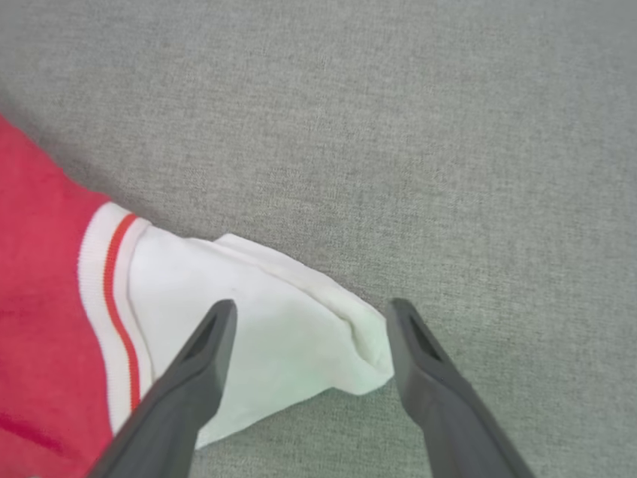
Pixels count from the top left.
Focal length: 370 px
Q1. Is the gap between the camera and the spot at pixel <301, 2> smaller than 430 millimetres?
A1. yes

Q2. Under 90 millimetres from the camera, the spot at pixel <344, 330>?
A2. no

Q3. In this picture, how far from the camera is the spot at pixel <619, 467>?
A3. The spot at pixel <619, 467> has a depth from the camera of 142 millimetres.

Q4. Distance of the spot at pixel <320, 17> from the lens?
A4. From the viewpoint of this photo, the spot at pixel <320, 17> is 220 millimetres away.

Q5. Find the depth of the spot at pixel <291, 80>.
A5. Looking through the camera, the spot at pixel <291, 80> is about 200 millimetres away.

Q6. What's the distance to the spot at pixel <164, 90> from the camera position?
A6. The depth of the spot at pixel <164, 90> is 194 millimetres.

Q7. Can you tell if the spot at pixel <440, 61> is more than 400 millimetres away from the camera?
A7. no

